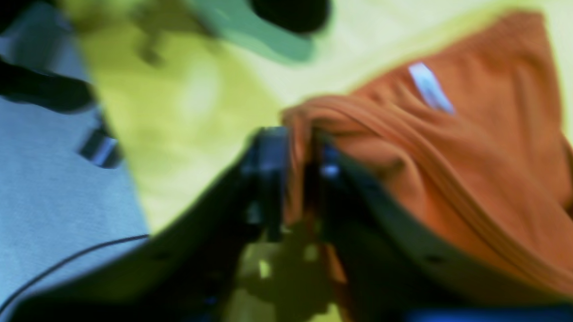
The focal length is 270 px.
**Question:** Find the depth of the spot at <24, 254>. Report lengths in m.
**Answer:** Approx. 0.793 m.

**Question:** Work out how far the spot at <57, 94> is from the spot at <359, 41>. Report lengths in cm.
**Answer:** Approx. 96.4 cm.

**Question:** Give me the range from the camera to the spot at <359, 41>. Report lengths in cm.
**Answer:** Approx. 20.5 cm.

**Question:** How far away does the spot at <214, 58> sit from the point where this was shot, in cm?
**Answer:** Approx. 20.2 cm.

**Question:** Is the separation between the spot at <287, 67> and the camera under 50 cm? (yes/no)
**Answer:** Yes.

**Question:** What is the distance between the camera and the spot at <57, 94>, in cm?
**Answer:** Approx. 82.0 cm.

